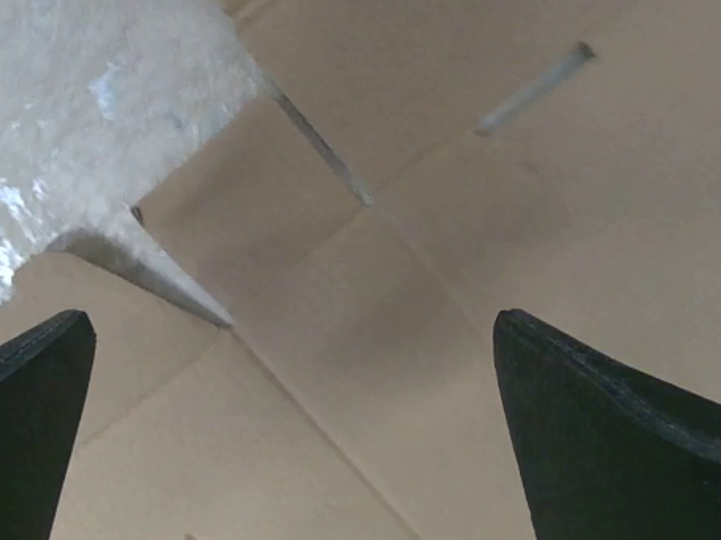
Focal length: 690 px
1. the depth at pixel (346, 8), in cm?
Roughly 15.9 centimetres.
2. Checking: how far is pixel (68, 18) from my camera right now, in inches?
Roughly 6.2 inches.
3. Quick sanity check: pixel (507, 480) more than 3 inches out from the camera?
Yes.
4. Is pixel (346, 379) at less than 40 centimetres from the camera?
Yes.
